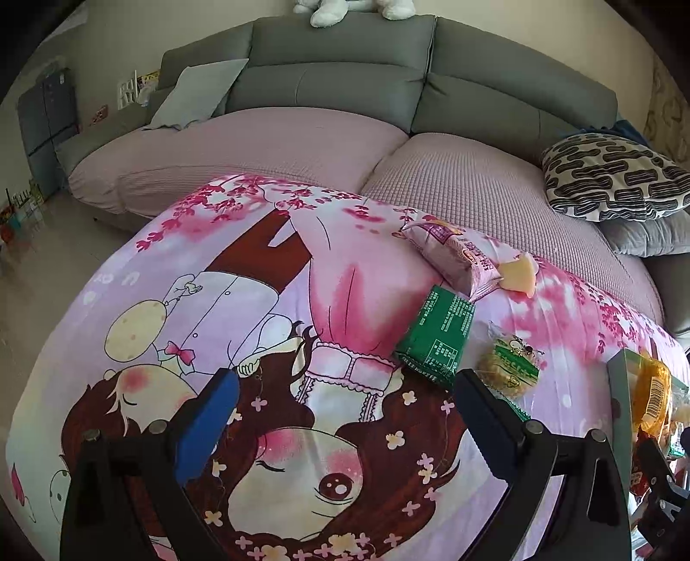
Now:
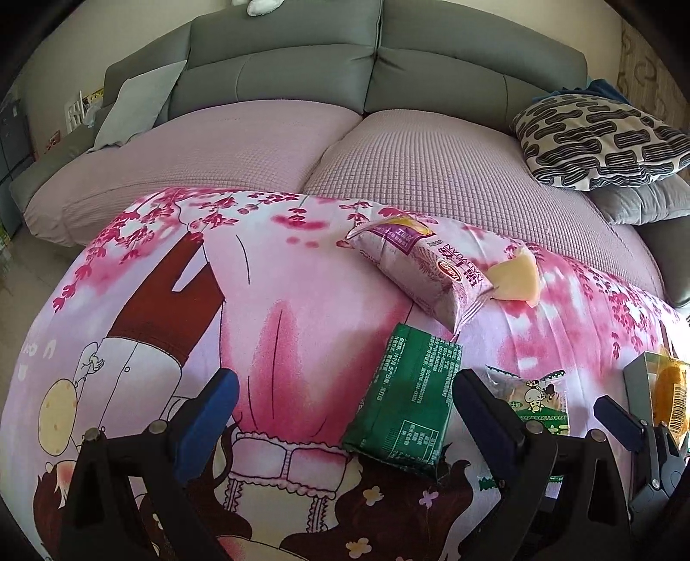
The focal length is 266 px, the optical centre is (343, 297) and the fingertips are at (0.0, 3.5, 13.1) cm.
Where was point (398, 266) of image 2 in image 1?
[436, 252]
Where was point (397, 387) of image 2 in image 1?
[432, 320]
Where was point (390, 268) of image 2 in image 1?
[430, 253]
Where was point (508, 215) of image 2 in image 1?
[523, 234]
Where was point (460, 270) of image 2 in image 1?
[477, 258]
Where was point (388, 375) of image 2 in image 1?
[427, 312]
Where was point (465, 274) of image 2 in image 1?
[480, 261]
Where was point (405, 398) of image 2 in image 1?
[437, 327]
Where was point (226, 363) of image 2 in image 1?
[313, 296]
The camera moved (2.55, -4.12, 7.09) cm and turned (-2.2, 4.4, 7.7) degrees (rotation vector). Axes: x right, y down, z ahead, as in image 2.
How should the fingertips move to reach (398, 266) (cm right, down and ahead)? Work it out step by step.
Same point in image 1: (436, 252)
Lens distortion: too large to triangulate
Depth by eye: about 16.8 cm
Right of the camera = (x - centre x) * depth / focal length = (398 - 343) * 16.8 / 266 = 3.5 cm
Down from the camera = (y - centre y) * depth / focal length = (266 - 297) * 16.8 / 266 = -2.0 cm
Offset = (right, down, depth) - fingertips = (3.5, -2.0, 16.8) - (0.0, 3.5, 13.1) = (3.5, -5.5, 3.7) cm
Would the fingertips close on that exact spot? no
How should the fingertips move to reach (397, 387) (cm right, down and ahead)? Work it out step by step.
Same point in image 1: (432, 320)
Lens distortion: small
With the camera's turn undone = (432, 320) rotated by (2.2, -4.4, -7.7) degrees = (411, 299)
Shift in y = 299 - 387 = -88 px
Pixels from centre = 299 - 297 = 2 px
Depth = (focal length * move down - pixels from centre * move ahead) / shift = (266 * (-4.12) - 2 * 7.09) / (-88) = (-1095.92 - 14.18) / (-88) = -1110.1 / (-88) = 12.6 cm
Right of the camera: about 2.7 cm
Down from the camera: about 4.5 cm
Offset = (right, down, depth) - fingertips = (2.7, 4.5, 12.6) - (0.0, 3.5, 13.1) = (2.7, 1.0, -0.5) cm
Would the fingertips close on that exact spot? maybe
